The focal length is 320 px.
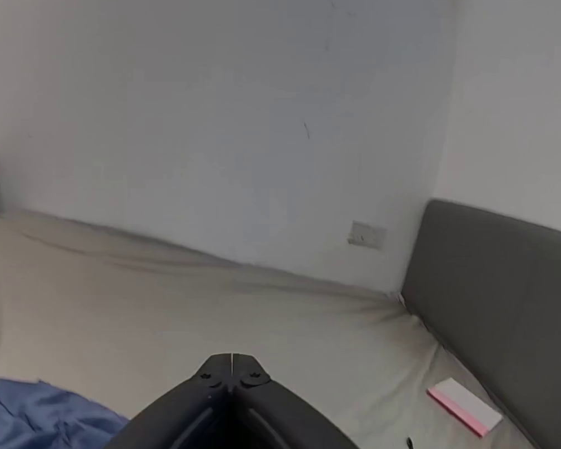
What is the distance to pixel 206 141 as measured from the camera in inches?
51.80

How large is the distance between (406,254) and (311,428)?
1.56 m

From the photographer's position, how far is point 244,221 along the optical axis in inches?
55.01

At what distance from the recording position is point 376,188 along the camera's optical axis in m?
1.42

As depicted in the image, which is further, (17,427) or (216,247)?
(216,247)

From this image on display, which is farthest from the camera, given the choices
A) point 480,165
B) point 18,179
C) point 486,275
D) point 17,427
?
point 18,179

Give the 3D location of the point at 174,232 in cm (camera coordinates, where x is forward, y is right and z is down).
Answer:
(137.8, -48.1, 3.5)

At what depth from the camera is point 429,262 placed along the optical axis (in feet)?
4.23

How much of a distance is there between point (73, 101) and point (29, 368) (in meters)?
1.28

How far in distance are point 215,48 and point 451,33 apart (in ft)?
3.97

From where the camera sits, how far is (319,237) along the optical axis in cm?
144.1

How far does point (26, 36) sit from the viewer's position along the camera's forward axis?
1.09 meters

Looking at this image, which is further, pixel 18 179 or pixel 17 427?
pixel 18 179

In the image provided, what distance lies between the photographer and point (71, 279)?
0.82 meters

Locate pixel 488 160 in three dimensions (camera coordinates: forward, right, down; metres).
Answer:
(1.074, 0.833, -0.246)

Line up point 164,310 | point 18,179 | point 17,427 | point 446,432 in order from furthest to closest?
point 18,179 > point 164,310 > point 446,432 > point 17,427

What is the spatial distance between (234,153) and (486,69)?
3.930ft

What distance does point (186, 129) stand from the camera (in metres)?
1.30

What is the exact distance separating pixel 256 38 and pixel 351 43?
1.433 feet

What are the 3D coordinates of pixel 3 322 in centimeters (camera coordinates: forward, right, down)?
(50.6, -62.9, 23.1)

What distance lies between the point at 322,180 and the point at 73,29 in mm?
1454

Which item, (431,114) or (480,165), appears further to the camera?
(431,114)

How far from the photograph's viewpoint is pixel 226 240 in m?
1.41
